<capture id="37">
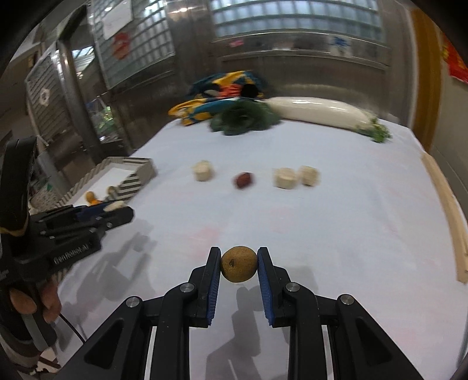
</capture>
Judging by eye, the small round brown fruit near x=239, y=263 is 0.106 metres from the camera.
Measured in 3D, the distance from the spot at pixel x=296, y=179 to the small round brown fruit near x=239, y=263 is 0.185 metres.
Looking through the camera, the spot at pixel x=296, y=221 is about 0.199 metres away.
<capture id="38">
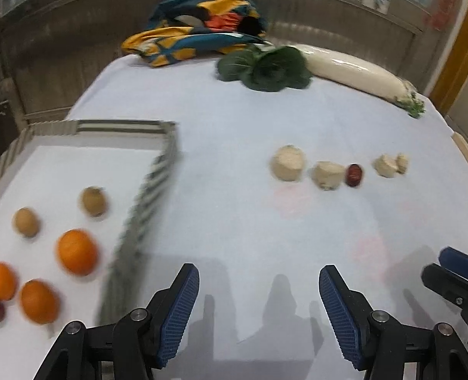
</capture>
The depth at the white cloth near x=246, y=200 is 0.206 metres.
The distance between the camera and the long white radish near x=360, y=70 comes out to 0.391 metres.
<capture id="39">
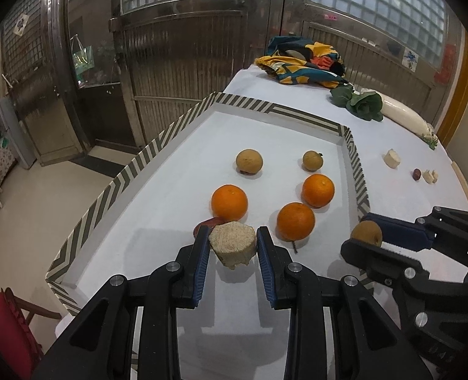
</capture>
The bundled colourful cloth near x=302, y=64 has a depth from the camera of 0.427 metres.
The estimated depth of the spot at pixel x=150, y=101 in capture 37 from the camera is 0.775 metres.
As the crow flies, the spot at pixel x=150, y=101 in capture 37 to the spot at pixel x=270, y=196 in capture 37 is 0.931 metres.
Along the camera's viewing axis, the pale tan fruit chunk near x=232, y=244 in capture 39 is 0.104 metres out.
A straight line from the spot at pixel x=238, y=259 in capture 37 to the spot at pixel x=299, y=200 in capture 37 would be 0.145 metres long.
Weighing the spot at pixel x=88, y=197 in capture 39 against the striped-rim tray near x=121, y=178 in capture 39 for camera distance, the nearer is the striped-rim tray near x=121, y=178 in capture 39.
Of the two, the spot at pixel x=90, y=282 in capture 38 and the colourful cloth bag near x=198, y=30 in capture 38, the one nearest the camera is the spot at pixel x=90, y=282 in capture 38.
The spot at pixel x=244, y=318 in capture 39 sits 0.113 metres from the camera.
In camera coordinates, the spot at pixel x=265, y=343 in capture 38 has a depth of 0.128 metres.
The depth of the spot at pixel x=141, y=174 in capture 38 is 0.216 metres.
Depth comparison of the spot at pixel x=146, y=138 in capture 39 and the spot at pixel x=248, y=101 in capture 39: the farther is the spot at pixel x=146, y=138 in capture 39.
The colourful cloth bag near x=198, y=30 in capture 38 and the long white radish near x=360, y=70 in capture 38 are 0.339 metres apart.
